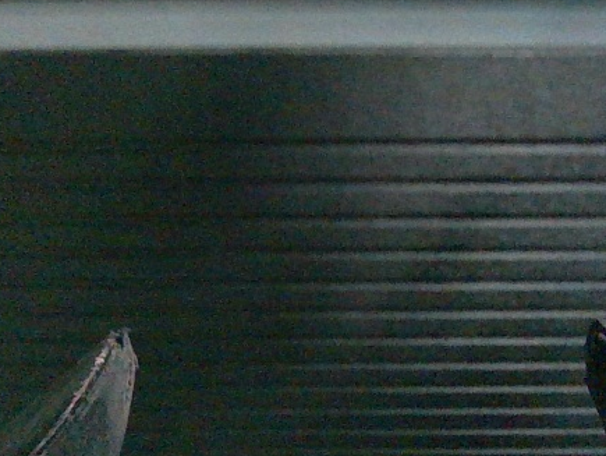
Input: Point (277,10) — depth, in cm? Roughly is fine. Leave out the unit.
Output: 27
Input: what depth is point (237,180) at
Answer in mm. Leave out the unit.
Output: 296
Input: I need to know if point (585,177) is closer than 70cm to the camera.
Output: yes
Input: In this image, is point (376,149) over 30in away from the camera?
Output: no
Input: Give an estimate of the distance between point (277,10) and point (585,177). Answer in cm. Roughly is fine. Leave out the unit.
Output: 18
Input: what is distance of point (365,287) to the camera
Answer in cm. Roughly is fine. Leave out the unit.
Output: 33
